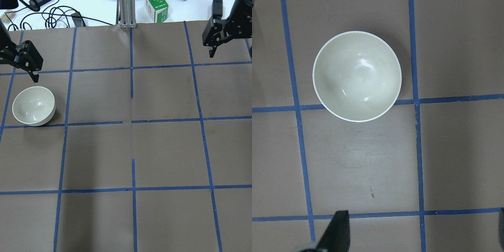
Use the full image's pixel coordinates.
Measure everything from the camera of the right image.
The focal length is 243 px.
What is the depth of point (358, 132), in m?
0.498
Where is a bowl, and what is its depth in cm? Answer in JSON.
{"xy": [357, 76], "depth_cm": 47.5}
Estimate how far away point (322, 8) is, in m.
0.460
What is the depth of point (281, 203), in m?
0.526
